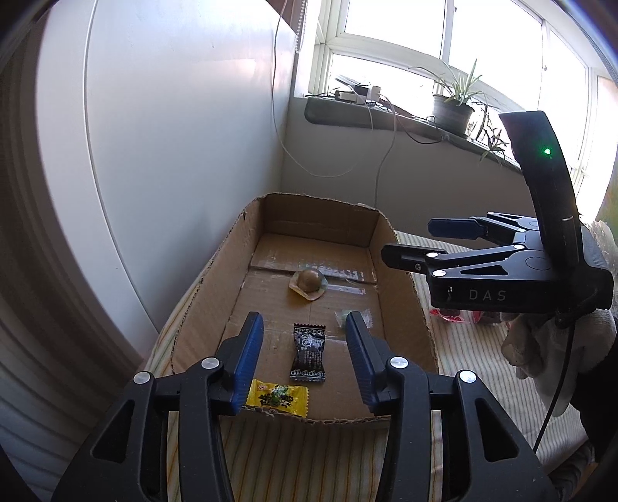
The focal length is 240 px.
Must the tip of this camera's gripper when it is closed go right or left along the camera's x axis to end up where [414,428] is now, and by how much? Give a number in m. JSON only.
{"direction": "right", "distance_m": 0.028}

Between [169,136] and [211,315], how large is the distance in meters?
0.17

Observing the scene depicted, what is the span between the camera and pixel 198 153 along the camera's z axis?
0.773ft

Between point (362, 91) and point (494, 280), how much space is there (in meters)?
0.74

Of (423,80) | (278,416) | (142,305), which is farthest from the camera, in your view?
(423,80)

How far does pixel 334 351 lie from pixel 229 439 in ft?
0.39

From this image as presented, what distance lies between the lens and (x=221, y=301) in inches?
7.86

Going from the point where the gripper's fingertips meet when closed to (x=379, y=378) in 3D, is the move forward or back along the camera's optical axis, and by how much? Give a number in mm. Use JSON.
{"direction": "back", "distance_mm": 62}

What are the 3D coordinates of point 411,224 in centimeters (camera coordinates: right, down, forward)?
(35.9, -10.6, 73.3)

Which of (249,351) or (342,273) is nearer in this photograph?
(249,351)

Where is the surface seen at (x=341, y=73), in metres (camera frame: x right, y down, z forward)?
(0.215, -1.063, 1.071)

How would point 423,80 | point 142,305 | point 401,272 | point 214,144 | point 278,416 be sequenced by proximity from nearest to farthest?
point 278,416, point 142,305, point 401,272, point 214,144, point 423,80

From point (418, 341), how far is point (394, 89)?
4.801ft

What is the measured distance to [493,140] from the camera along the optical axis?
0.43 meters

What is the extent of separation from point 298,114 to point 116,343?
0.68 meters

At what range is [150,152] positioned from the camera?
15.6 cm

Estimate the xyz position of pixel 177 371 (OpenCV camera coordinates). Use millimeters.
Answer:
(-75, 68, 115)

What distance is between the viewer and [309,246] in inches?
12.59

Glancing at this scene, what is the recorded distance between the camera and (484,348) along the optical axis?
214 millimetres

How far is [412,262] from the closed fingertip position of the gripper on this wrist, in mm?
80

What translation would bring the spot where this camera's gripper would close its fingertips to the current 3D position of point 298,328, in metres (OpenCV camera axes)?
(-0.005, 0.029, 0.073)

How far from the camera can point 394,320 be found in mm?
210

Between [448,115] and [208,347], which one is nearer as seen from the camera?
[208,347]

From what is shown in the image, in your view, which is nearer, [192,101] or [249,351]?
[249,351]

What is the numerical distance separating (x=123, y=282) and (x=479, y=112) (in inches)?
37.05

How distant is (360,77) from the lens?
3.505ft

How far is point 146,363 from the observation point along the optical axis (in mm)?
167
